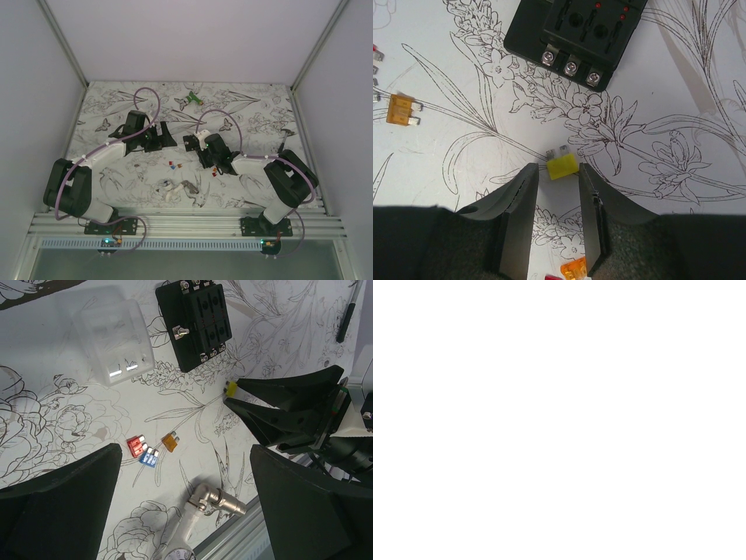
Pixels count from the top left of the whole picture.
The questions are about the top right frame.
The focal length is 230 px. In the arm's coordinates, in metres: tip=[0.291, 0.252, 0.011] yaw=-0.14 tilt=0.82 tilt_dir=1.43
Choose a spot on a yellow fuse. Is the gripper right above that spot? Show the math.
Yellow fuse: pixel (561, 166)
Going straight down, the gripper lands at: (552, 168)
Gap right in the picture ≈ 0.006 m
Gap up in the picture ≈ 0.001 m
Picture right, in the arm's axes = (cos(yaw), sin(yaw)) = (cos(-0.14), sin(-0.14)) = (0.990, -0.140)
Picture up, in the arm's axes = (-sin(yaw), cos(yaw)) = (0.140, 0.990)
Move = gap right × picture right + gap up × picture up = 0.006 × (0.990, -0.140) + 0.001 × (0.140, 0.990) = (0.006, 0.000) m
Target = tip + move = (0.291, 0.252) + (0.006, 0.000) = (0.297, 0.252) m
Length of the move = √(0.006² + 0.000²) = 0.006 m
Lined up (within 0.02 m)? 0.006 < 0.02, so yes
